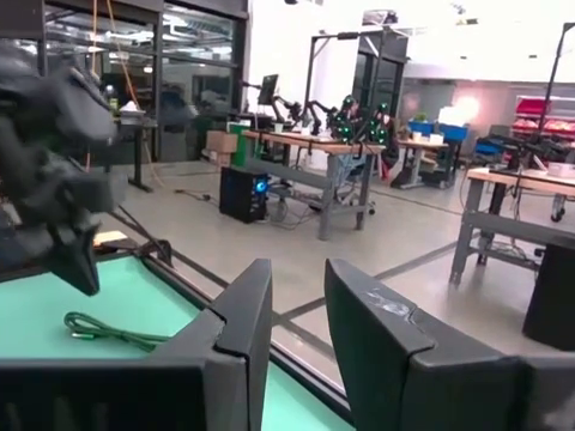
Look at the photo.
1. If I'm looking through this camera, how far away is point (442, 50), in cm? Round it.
Approx. 518 cm.
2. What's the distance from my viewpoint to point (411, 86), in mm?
Approx. 5511 mm.
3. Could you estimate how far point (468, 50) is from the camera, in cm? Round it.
Approx. 503 cm.
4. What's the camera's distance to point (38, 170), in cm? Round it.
Approx. 37 cm.
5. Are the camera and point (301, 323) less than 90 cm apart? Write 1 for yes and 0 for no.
0
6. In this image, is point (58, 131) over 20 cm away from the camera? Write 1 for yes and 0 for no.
1
